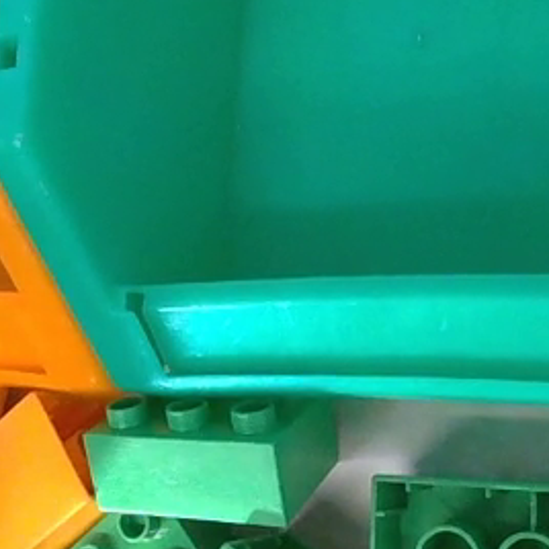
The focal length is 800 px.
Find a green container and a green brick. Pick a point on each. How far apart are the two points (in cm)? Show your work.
Green container: pixel (365, 121), depth ≈ 19.8 cm
Green brick: pixel (242, 461), depth ≈ 16.4 cm
Offset in the image plane ≈ 8.4 cm
Depth offset = 19.8 - 16.4 = 3.4 cm
Distance = √(offset in the image plane² + depth offset²) = √(8.4² + 3.4²) = 9.1 cm
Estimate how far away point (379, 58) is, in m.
0.20
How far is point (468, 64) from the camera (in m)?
0.19
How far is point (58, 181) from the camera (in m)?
0.15
